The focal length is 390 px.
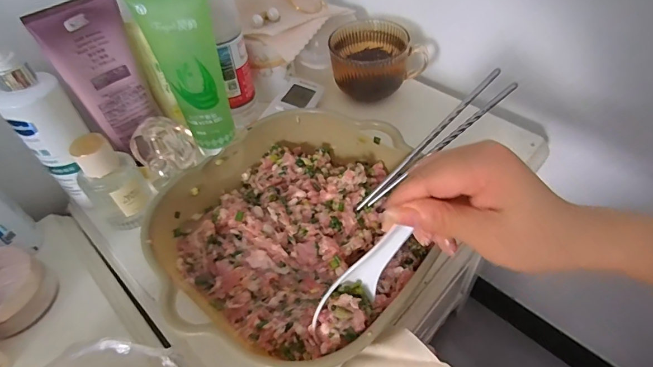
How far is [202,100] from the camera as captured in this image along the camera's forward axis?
16.50 inches

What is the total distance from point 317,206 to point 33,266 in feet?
0.845

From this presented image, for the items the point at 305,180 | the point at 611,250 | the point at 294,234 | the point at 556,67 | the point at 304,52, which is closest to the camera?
the point at 611,250

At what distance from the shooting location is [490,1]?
50.1 centimetres

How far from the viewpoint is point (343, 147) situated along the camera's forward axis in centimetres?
41.5

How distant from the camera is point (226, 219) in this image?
35.6 centimetres

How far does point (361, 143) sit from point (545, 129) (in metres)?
0.282

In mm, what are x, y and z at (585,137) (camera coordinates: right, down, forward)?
(328, -58, 485)

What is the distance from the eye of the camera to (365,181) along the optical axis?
36.5cm

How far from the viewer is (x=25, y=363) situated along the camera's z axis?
1.146ft

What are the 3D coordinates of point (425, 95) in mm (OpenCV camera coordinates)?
(140, -124, 544)

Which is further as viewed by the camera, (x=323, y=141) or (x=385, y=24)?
(x=385, y=24)

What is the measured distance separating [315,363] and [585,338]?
0.665m

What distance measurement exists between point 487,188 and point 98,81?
362 millimetres

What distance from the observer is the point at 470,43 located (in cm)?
54.7

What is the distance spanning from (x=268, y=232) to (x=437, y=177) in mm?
174

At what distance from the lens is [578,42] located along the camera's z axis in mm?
440

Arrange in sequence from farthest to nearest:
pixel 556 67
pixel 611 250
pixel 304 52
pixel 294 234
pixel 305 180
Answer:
pixel 304 52
pixel 556 67
pixel 305 180
pixel 294 234
pixel 611 250

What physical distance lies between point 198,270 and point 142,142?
6.04 inches

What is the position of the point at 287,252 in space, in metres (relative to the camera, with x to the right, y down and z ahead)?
(-0.033, 0.058, 0.337)

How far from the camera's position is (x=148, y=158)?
16.39 inches

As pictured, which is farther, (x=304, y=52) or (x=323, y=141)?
(x=304, y=52)

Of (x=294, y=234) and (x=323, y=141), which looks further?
(x=323, y=141)
